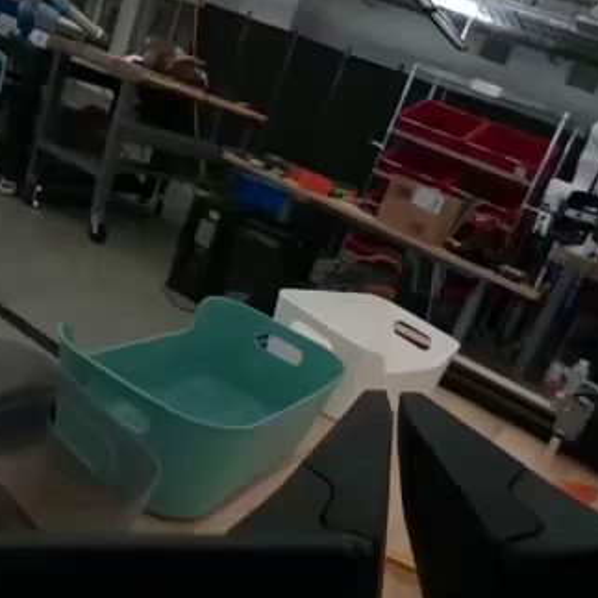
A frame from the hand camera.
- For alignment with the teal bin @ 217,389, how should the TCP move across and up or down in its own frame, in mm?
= 126 left, then 184 down
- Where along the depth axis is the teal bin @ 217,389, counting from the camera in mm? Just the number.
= 533
